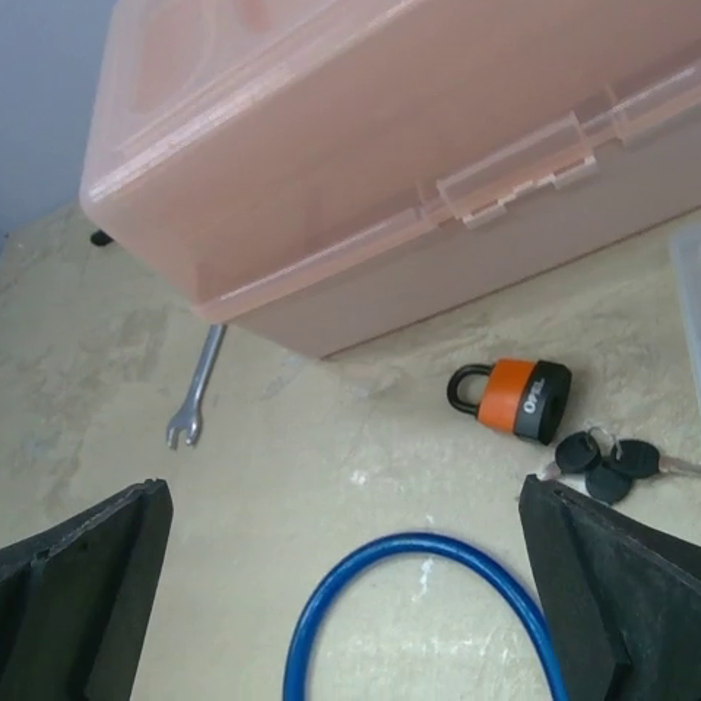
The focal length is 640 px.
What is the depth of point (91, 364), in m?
0.65
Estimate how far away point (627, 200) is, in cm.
34.1
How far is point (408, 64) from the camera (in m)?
0.26
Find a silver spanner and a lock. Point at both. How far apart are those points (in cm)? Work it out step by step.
Silver spanner: at (186, 422), depth ≈ 52.8 cm
Lock: at (522, 408), depth ≈ 35.0 cm
Gap across the image ≈ 23.4 cm
Depth gap = 52.8 - 35.0 = 17.8 cm
Total distance = sqrt(gap across the image^2 + depth gap^2) = sqrt(23.4^2 + 17.8^2) = 29.4 cm
